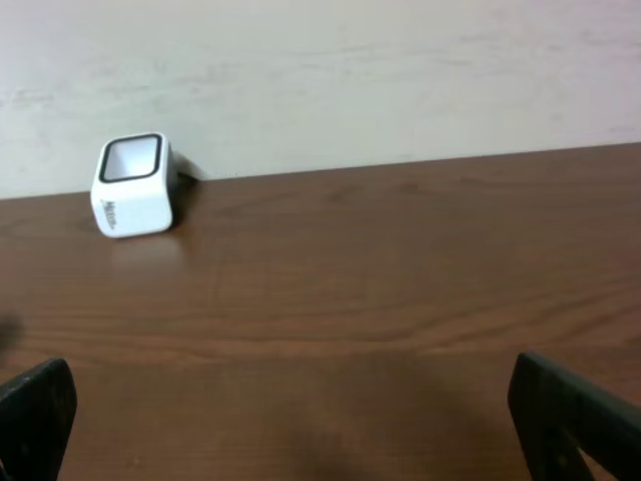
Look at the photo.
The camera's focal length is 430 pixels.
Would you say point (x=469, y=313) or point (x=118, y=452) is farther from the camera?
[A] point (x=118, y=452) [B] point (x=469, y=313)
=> B
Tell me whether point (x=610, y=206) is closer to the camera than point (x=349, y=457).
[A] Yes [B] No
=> B
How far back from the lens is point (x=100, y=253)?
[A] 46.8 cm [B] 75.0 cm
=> A
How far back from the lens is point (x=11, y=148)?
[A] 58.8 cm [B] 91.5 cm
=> A
